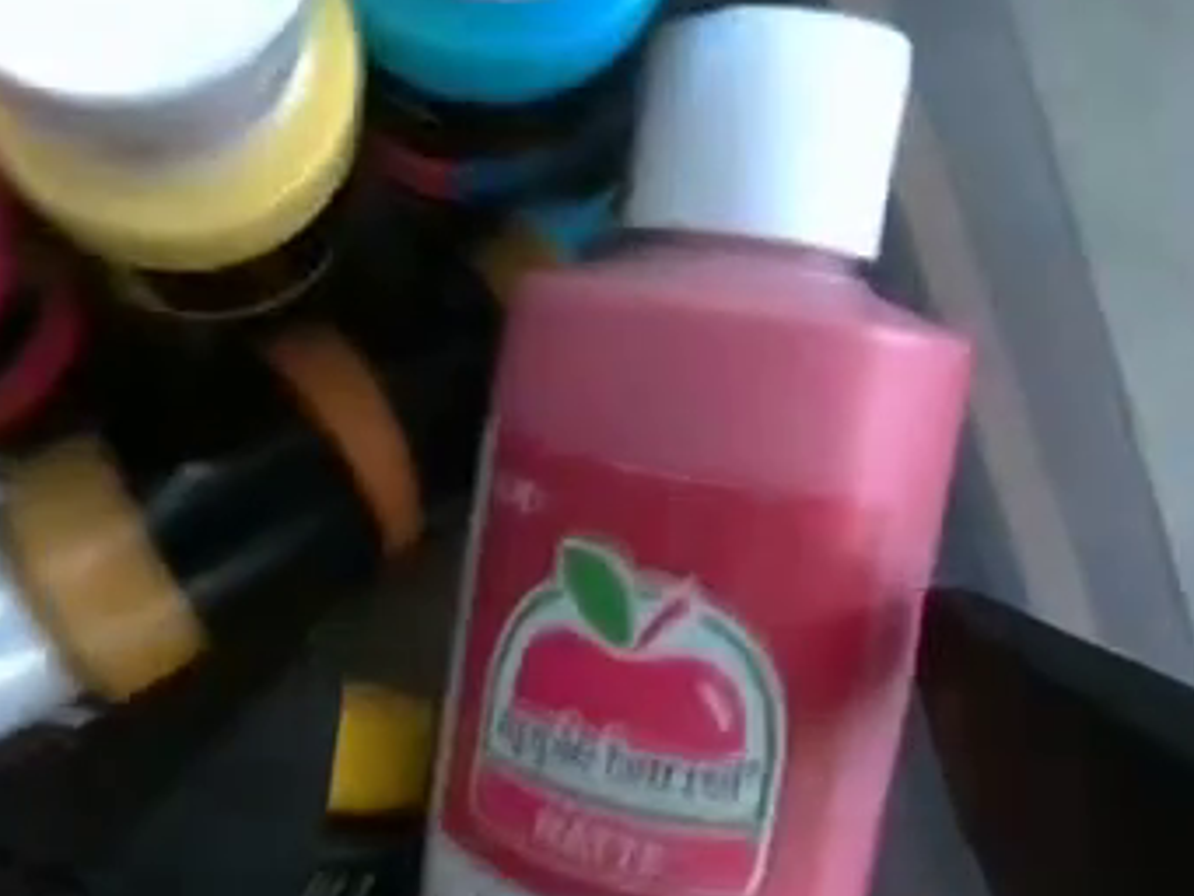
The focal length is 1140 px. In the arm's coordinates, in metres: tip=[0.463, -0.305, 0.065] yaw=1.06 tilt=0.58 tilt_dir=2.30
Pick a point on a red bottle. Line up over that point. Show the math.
Red bottle: pixel (681, 649)
Spot straight below the gripper: (650, 631)
Offset right in the image ~ 0.000 m
Offset up in the image ~ -0.001 m
Image right, in the arm's axes = (cos(yaw), sin(yaw)) = (cos(1.06), sin(1.06)) = (0.489, 0.872)
Image up, in the arm's axes = (-sin(yaw), cos(yaw)) = (-0.872, 0.489)
Move = offset right * image right + offset up * image up = 0.000 * (0.489, 0.872) + (-0.001) * (-0.872, 0.489) = (0.001, 0.000) m
Target = tip + move = (0.463, -0.305) + (0.001, 0.000) = (0.464, -0.305) m
Distance to move = sqrt(0.001**2 + 0.000**2) = 0.001 m
Lined up to begin with (within 0.02 m)? 0.001 < 0.02, so yes
